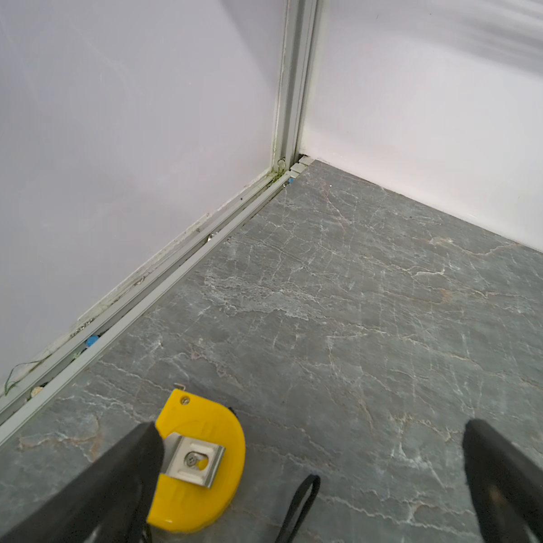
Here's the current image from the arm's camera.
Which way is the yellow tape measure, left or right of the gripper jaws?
left
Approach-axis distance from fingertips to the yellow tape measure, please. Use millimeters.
41 millimetres
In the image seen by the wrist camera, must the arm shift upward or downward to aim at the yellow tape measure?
down
